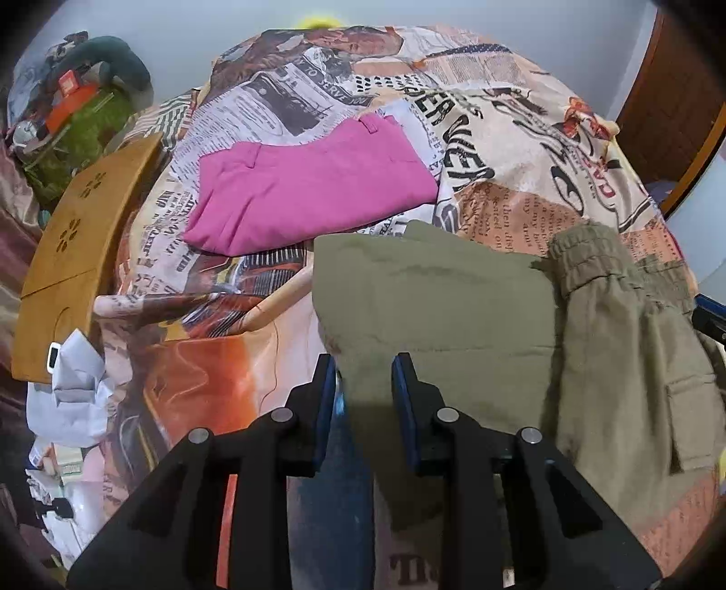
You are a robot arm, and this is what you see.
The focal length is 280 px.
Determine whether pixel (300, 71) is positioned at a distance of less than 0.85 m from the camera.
yes
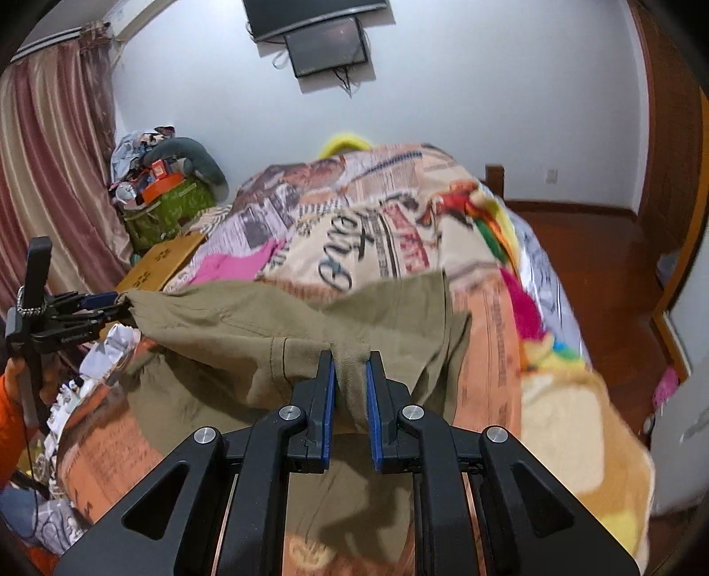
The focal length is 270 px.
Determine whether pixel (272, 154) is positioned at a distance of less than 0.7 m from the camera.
no
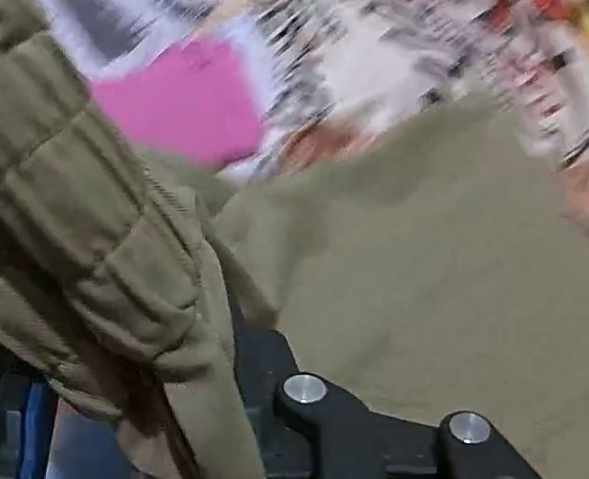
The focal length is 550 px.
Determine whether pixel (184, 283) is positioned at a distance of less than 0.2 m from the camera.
yes
